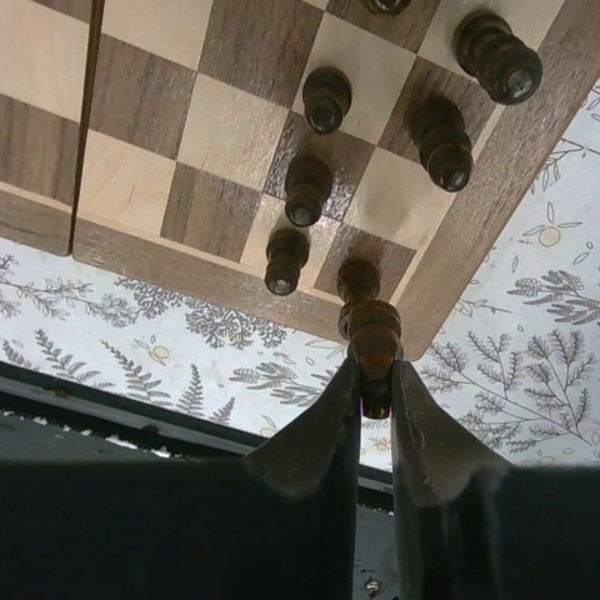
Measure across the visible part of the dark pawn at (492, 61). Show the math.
True size ≈ 1.3 cm
Opposite edges: (477, 77), (516, 38)
Size in the image = √((516 − 477)² + (77 − 38)²) = 55 px
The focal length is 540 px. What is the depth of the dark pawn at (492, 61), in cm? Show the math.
Depth = focal length × true size ÷ size in the image = 540 × 1.3 ÷ 55 = 12.8 cm
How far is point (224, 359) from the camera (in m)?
0.264
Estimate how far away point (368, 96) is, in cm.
16.9
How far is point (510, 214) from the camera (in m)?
0.196
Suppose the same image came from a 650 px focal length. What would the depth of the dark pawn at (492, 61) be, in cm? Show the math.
Depth = focal length × true size ÷ size in the image = 650 × 1.3 ÷ 55 = 15.4 cm
